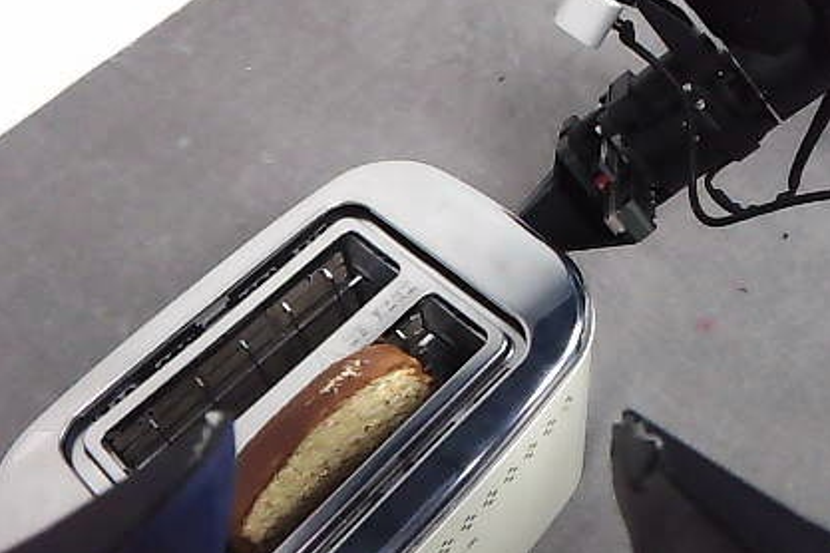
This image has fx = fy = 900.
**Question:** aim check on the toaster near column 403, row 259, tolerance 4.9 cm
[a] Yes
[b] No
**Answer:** [b]

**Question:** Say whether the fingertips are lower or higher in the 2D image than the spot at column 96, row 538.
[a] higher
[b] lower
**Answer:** [a]

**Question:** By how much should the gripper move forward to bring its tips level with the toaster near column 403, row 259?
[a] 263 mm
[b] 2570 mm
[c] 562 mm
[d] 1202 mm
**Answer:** [a]

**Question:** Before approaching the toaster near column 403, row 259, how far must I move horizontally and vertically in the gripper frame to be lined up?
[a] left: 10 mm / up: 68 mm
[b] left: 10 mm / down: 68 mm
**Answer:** [b]

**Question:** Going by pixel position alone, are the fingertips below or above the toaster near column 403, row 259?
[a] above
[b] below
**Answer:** [b]

